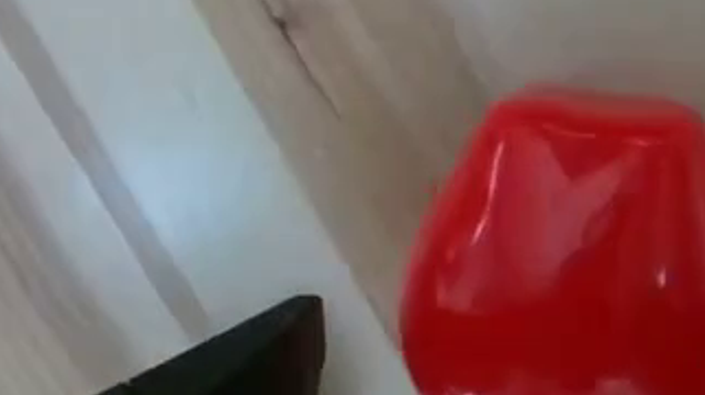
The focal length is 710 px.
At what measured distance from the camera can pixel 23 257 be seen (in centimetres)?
17.1

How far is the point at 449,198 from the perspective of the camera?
0.10 metres

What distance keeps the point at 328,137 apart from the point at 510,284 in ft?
0.15

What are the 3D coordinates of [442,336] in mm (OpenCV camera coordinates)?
(13, 20, 101)

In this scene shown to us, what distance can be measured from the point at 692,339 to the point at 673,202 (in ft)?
0.06

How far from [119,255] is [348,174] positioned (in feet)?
0.19

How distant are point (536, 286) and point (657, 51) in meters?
0.04

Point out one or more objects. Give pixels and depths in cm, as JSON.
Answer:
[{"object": "glossy red fruit", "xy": [578, 279], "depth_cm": 9.0}]

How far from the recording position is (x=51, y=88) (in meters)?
0.15

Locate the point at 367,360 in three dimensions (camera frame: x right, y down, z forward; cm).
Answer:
(0.3, 3.1, 13.6)

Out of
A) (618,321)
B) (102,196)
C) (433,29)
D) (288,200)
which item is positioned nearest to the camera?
(618,321)

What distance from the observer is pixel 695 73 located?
0.309 feet

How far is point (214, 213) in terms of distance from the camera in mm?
142

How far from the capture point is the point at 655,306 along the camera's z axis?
8.8 centimetres

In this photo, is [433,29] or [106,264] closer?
[433,29]

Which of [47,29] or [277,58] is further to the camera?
[47,29]

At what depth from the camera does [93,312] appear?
0.17 m

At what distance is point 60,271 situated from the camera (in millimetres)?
167
